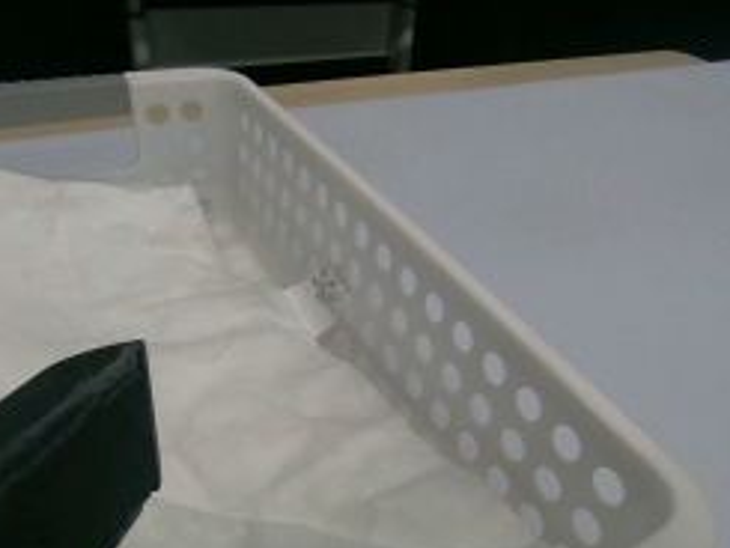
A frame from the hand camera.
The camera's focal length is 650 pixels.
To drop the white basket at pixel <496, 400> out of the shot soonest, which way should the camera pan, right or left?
left
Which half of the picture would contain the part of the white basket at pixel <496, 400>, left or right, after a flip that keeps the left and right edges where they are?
right
